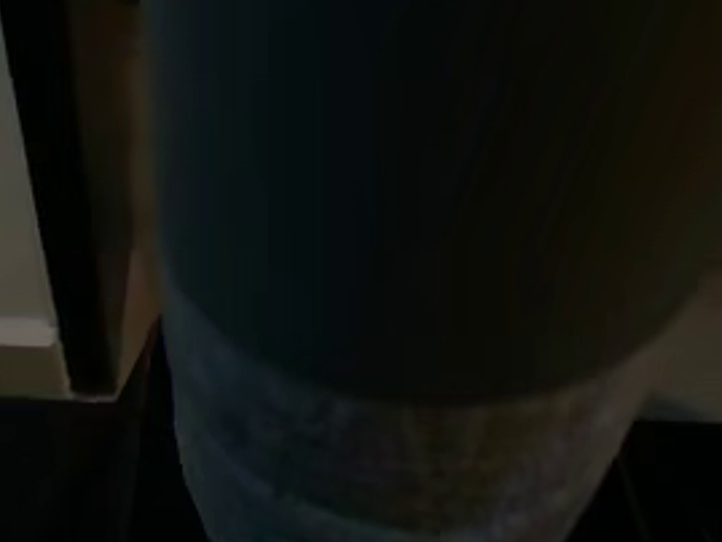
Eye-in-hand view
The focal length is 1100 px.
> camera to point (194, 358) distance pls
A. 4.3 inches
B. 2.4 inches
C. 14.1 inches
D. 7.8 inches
B
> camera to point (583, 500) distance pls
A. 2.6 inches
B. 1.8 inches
A
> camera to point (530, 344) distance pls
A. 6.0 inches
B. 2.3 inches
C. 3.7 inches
B
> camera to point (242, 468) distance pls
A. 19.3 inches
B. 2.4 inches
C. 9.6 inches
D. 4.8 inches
B
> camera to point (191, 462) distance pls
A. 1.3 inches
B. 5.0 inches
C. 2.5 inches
C
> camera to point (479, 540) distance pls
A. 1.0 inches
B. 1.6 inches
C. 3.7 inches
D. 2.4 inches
D
